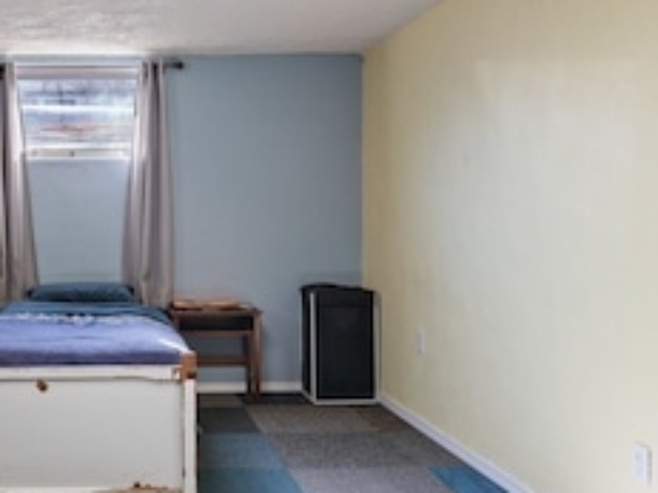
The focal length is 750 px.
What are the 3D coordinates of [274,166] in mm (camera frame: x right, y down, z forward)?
(-380, -511, 4889)

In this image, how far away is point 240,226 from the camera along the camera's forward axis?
4.84 metres

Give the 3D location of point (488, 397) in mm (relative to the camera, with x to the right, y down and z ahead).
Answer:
(608, 633, 3518)

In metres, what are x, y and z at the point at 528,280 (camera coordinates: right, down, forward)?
(0.70, 0.13, 3.21)

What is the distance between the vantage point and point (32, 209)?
448cm

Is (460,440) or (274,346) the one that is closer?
(460,440)

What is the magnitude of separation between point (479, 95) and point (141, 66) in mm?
2063

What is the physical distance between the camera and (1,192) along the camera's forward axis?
430 cm

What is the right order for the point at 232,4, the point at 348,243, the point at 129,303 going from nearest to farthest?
the point at 232,4, the point at 129,303, the point at 348,243

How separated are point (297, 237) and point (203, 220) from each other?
609 millimetres

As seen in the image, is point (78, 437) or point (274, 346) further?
point (274, 346)

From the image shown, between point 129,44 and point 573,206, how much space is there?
2.52m

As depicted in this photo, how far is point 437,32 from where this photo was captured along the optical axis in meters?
3.97

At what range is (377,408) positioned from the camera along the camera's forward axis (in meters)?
4.57

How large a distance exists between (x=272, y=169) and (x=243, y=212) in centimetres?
33

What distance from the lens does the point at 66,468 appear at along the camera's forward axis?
2743 millimetres

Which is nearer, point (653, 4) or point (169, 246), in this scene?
point (653, 4)

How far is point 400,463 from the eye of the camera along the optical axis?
360 centimetres

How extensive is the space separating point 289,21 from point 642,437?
2.45 meters

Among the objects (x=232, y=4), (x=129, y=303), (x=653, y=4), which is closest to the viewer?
(x=653, y=4)

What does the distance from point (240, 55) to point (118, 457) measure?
2834mm

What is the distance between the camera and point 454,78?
3.80 metres

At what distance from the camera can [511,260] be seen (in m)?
3.34
